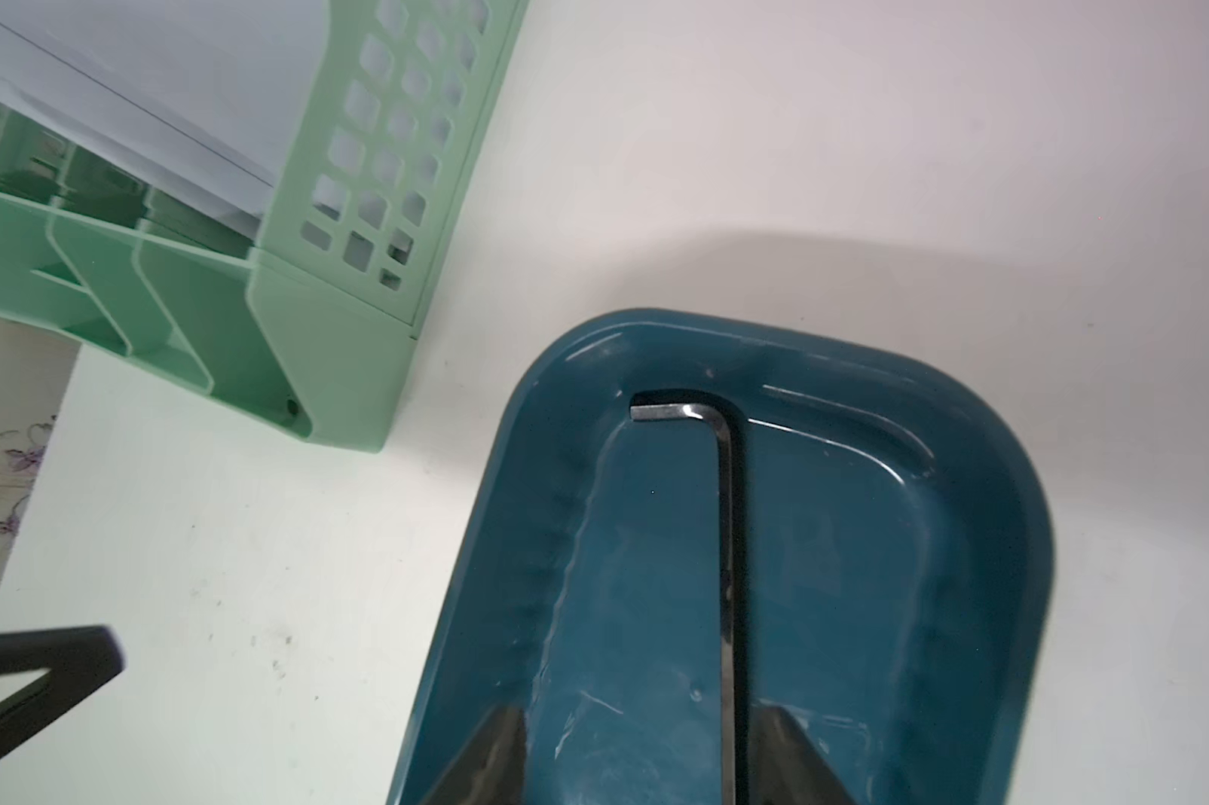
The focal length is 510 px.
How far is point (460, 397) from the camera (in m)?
0.266
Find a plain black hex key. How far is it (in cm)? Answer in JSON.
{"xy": [729, 583], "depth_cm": 20.2}
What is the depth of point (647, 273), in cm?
24.0
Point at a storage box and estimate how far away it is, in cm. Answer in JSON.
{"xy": [1030, 544], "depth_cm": 12.7}
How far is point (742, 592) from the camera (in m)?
0.203
